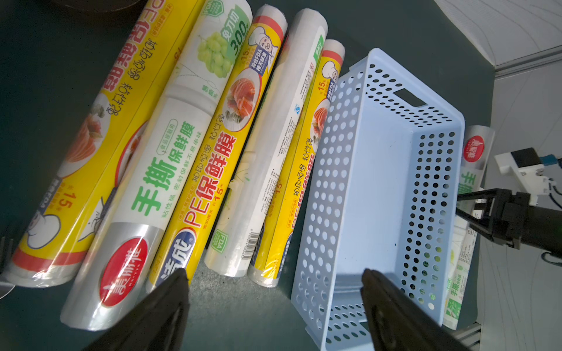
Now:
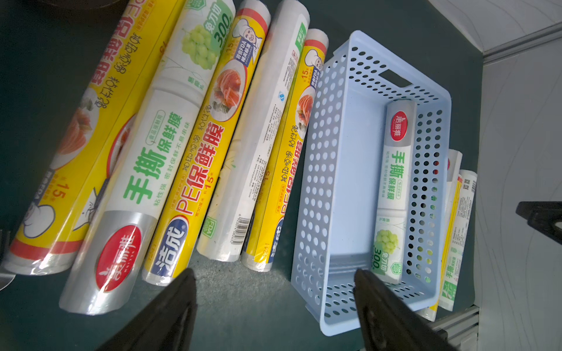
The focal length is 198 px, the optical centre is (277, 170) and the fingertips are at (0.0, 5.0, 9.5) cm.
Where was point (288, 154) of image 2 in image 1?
[301, 167]
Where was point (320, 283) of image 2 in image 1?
[323, 306]
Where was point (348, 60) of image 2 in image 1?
[365, 77]
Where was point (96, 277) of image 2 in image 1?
[99, 291]
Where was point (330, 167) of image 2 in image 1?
[340, 186]
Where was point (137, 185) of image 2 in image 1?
[146, 196]
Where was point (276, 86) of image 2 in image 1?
[293, 99]
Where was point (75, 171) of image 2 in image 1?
[83, 179]
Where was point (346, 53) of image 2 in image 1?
[363, 70]
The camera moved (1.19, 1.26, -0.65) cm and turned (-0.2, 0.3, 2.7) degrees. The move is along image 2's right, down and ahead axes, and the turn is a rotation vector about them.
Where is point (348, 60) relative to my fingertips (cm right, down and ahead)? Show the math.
Same point in image 1: (365, 77)
Lens distortion: small, but non-square pixels can throw off triangulation
Estimated depth ≈ 25.5 cm
Right of the camera ≈ 9.1 cm
Down from the camera ≈ -13.3 cm
Offset = (right, down, depth) - fingertips = (9.1, -13.3, 25.5) - (0.0, 5.0, 9.5) = (9.1, -18.3, 16.0) cm
Between the fingers? no
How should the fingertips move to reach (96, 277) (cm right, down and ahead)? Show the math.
Same point in image 1: (99, 291)
Lens distortion: small
With the camera's turn undone = (99, 291) rotated by (0.2, -0.3, -2.7) degrees = (103, 299)
Shift in y = 299 - 277 = 22 px
Pixels from centre = 299 - 170 = 129 px
Depth = (focal length × move down - pixels from centre × move ahead) / shift = (198 × 1.26 - 129 × (-0.65)) / 22 = (249.48 - (-83.85)) / 22 = 333.33 / 22 = 15.2 cm
Right of the camera ≈ -14.0 cm
Down from the camera ≈ 7.8 cm
Offset = (right, down, depth) - fingertips = (-14.0, 7.8, 15.2) - (0.0, 5.0, 9.5) = (-14.0, 2.8, 5.7) cm
Between the fingers? no
